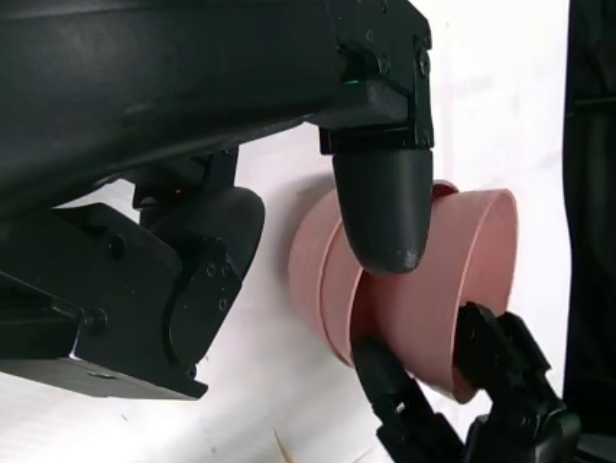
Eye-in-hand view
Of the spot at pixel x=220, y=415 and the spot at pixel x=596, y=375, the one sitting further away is the spot at pixel x=596, y=375.
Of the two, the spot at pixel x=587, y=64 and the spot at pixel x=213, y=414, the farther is the spot at pixel x=587, y=64.
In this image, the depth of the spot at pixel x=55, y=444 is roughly 285 mm.
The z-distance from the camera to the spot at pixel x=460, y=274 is 259 mm.
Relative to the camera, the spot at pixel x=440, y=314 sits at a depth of 265 mm.
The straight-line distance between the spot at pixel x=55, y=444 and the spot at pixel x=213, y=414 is 90 mm.
